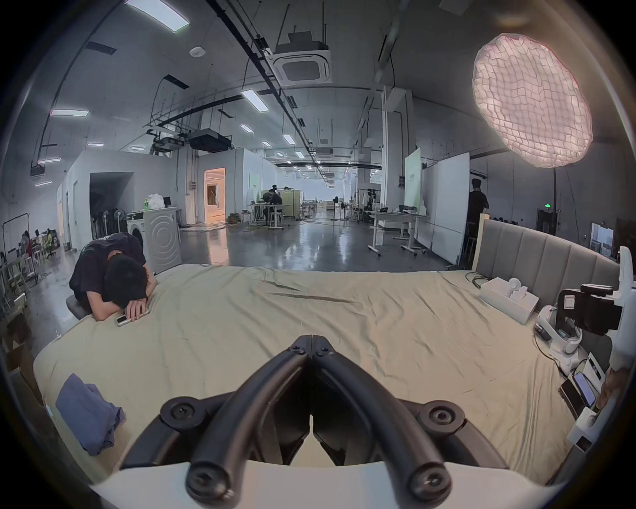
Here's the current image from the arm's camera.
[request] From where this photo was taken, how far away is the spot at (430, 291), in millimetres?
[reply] About 762 mm.
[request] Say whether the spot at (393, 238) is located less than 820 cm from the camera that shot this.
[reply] Yes.
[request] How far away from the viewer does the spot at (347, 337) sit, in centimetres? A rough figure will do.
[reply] 49 cm or so.
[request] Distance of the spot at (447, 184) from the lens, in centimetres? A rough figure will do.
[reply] Maybe 267 cm.
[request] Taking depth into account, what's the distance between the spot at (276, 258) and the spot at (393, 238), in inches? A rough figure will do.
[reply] It comes to 122 in.
